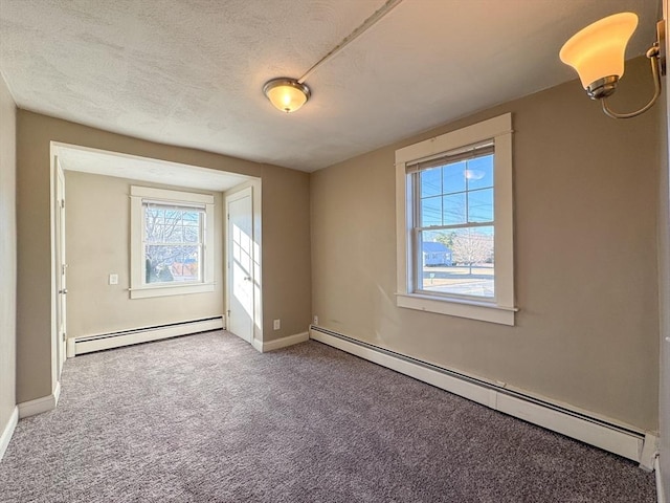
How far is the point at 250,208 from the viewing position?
396 cm

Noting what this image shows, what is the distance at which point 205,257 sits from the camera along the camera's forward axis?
4637 mm

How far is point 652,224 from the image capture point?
1684 mm

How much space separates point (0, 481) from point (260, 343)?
90.6 inches

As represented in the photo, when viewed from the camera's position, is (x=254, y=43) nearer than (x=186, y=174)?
Yes

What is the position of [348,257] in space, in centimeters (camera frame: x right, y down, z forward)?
(17, 7, 367)

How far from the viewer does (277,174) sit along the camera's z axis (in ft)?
12.8

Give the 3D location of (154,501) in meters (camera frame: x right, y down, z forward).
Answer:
(-0.93, 1.28, 1.49)

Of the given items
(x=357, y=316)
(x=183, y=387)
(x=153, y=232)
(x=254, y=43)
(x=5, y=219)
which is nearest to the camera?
(x=254, y=43)

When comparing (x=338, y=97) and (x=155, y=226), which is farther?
(x=155, y=226)

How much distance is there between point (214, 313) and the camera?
186 inches

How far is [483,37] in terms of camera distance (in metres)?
1.57

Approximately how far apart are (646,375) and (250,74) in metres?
3.03

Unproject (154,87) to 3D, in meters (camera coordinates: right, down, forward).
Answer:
(-1.25, -1.13, 2.01)

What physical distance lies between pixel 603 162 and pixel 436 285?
60.2 inches

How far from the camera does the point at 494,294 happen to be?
7.73 ft

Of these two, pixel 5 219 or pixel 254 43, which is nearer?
pixel 254 43

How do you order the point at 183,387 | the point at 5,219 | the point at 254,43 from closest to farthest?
the point at 254,43, the point at 5,219, the point at 183,387

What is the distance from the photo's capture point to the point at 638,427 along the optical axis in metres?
1.73

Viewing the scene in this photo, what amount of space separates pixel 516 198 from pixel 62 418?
388 cm

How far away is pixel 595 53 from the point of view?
111cm

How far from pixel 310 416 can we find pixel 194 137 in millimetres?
2785

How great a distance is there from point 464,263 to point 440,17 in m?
1.85
